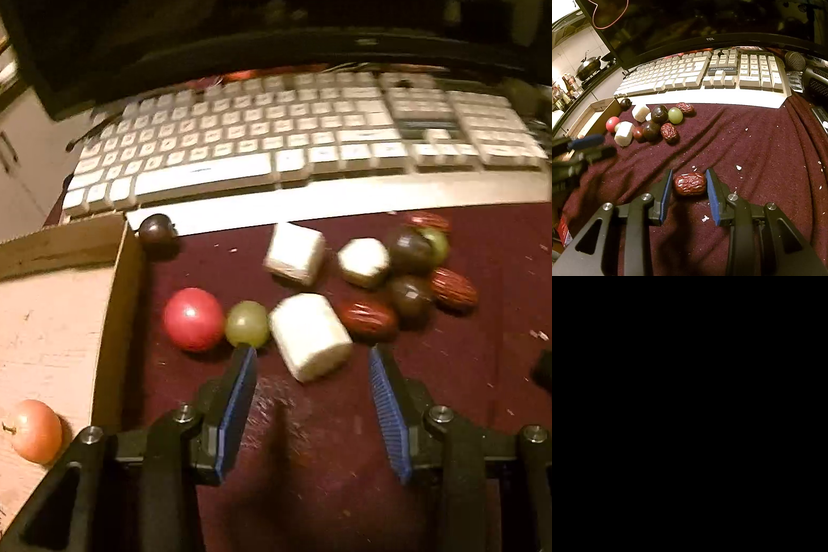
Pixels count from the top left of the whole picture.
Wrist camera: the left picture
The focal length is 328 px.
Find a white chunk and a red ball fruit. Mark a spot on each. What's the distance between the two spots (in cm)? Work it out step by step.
White chunk: pixel (309, 335), depth ≈ 13.8 cm
Red ball fruit: pixel (191, 319), depth ≈ 14.5 cm
Difference in the image plane ≈ 5.5 cm
Depth difference = 14.5 − 13.8 = 0.7 cm
Total distance = √(difference in the image plane² + depth difference²) = √(5.5² + 0.7²) = 5.5 cm
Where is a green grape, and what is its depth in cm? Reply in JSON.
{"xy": [247, 323], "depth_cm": 15.2}
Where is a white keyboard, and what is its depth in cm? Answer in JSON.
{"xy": [305, 141], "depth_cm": 22.6}
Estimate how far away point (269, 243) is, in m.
0.204
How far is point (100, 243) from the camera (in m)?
0.183
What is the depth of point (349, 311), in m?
0.155
